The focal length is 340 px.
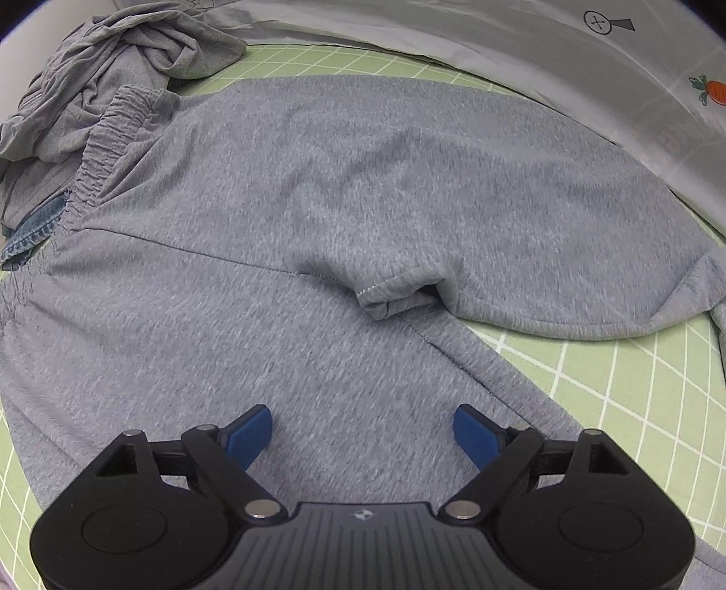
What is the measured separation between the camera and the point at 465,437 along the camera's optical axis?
0.421 ft

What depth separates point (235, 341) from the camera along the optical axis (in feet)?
0.579

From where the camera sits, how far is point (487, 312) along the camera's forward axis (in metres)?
0.177

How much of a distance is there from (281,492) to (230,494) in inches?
3.56

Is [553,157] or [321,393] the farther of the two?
[553,157]

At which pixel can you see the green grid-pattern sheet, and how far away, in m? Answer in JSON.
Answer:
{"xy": [635, 409], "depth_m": 0.156}

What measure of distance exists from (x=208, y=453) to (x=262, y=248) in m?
0.147

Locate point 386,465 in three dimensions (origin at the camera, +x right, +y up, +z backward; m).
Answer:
(0.011, -0.064, -0.149)

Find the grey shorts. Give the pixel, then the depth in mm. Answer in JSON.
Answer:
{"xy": [318, 236], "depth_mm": 200}

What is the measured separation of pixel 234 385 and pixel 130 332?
3.39 inches

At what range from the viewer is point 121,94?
20.7 cm

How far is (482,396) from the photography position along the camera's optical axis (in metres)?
0.161

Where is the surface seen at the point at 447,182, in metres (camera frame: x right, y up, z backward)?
(0.060, 0.104, -0.219)

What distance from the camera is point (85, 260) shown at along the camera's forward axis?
19.3cm

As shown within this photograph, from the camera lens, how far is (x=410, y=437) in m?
0.154

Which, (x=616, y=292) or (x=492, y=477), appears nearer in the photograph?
(x=492, y=477)

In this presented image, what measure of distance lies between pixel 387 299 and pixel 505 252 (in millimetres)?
89

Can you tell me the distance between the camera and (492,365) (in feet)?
0.537

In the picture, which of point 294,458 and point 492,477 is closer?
point 492,477
